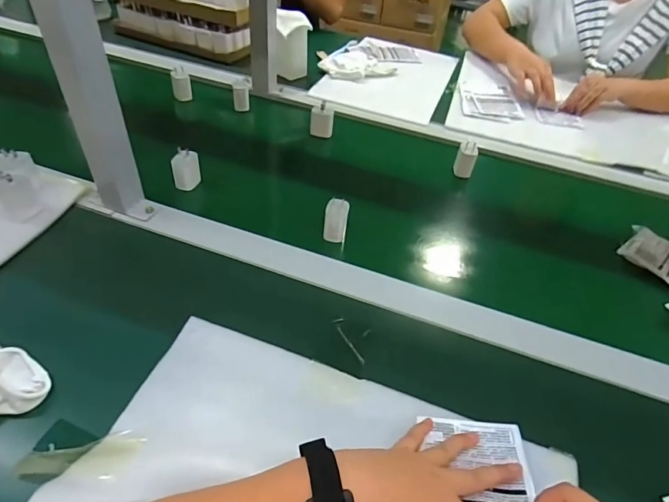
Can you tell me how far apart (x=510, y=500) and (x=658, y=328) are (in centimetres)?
36.3

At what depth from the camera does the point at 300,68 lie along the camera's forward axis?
3.146ft

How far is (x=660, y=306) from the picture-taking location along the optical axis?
0.566m

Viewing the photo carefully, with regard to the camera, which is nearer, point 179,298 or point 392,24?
point 179,298

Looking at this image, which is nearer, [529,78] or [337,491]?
[337,491]

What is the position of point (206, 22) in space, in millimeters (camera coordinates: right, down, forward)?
(-291, -522, 983)

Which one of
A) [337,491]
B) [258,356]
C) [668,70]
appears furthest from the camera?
[668,70]

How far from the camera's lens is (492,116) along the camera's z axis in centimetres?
89.3

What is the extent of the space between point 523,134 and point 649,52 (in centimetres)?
46.8

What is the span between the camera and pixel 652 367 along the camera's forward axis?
0.490 m

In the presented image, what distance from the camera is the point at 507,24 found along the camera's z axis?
107.4cm

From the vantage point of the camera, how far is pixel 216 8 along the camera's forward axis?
0.959 meters

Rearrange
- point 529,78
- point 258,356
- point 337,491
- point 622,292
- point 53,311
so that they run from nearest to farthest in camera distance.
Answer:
point 337,491, point 258,356, point 53,311, point 622,292, point 529,78

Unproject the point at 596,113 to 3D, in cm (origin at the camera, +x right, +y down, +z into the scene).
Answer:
(57.9, -30.4, 95.2)

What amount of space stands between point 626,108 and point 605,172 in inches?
10.41

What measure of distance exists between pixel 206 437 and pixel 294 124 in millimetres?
762

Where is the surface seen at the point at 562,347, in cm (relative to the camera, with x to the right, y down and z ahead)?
(26.8, 11.4, 50.6)

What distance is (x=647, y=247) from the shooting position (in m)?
0.629

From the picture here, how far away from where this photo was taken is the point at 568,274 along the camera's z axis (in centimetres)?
64.6

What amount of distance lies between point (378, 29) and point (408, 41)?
18.0 cm

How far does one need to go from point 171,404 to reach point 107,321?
0.763 feet

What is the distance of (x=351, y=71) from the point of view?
0.971 m
